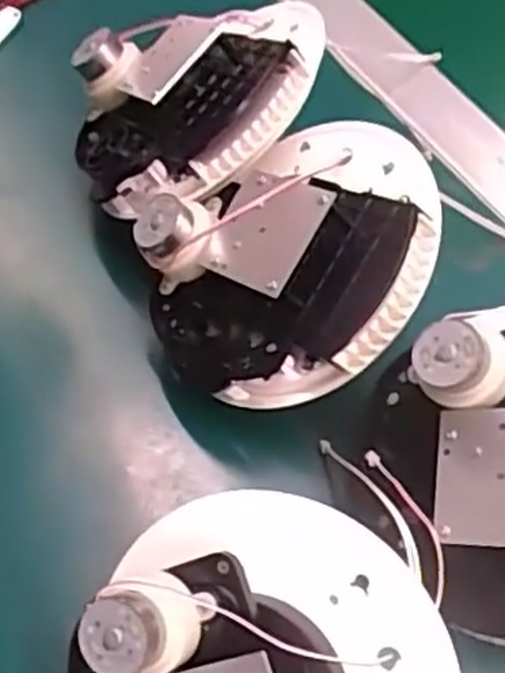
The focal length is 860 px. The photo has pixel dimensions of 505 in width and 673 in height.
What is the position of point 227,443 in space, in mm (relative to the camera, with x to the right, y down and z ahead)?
(-11, 48, 373)

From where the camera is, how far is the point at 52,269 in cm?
49.2

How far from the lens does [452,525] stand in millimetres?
297

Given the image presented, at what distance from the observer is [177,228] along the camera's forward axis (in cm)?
35.2

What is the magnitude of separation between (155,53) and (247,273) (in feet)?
0.433

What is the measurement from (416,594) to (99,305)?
30.2 cm

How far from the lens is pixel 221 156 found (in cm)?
36.2

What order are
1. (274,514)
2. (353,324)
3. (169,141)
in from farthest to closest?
1. (169,141)
2. (353,324)
3. (274,514)

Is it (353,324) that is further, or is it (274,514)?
(353,324)

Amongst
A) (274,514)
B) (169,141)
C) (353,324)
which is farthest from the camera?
(169,141)

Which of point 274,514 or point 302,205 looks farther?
point 302,205

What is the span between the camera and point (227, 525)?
0.909ft

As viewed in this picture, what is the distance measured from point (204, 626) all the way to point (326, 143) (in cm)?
21.3

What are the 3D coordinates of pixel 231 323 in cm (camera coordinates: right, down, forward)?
(-0.9, -0.4, 35.3)

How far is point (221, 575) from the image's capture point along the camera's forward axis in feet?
0.845

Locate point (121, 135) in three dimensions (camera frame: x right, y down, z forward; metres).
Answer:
(-0.060, -0.089, 0.398)

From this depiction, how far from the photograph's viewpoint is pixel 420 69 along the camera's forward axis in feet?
1.636

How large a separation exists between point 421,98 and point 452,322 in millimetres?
232

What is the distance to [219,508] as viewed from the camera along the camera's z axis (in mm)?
279

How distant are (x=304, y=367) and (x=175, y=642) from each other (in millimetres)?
126

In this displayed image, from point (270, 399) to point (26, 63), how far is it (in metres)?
0.276

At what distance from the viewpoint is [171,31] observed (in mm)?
400
